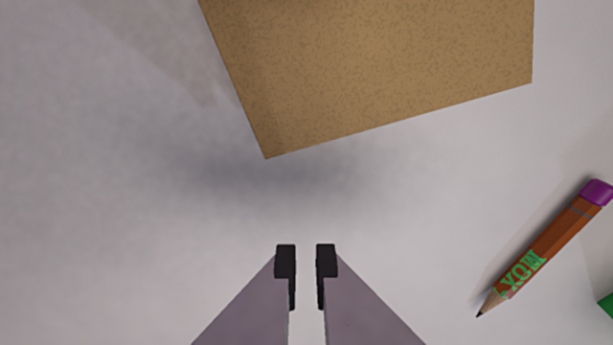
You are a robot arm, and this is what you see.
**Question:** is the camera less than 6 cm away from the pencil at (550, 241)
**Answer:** Nope

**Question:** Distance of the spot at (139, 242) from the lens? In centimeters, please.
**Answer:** Somewhere near 15.6 cm.

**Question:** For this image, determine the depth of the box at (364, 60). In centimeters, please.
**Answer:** 8.9 cm from the camera.

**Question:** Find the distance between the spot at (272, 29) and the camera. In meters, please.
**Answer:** Roughly 0.086 m from the viewpoint.

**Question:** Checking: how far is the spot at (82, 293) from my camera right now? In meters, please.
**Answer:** The depth is 0.176 m.

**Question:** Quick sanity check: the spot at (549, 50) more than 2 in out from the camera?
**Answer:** Yep

